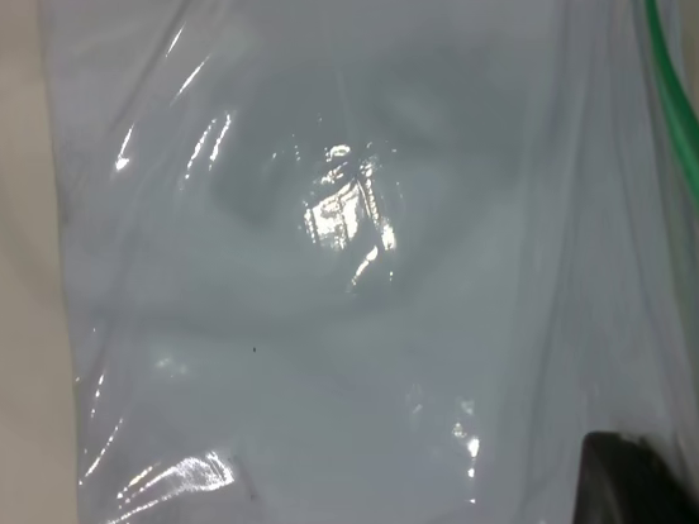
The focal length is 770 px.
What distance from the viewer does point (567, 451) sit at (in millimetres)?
178

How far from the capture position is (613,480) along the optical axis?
10.6 cm

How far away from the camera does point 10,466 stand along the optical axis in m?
0.258

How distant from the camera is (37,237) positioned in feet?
0.921

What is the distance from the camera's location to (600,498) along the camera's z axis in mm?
106

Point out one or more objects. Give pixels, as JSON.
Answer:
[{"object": "green strip", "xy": [694, 134]}]

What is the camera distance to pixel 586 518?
117mm
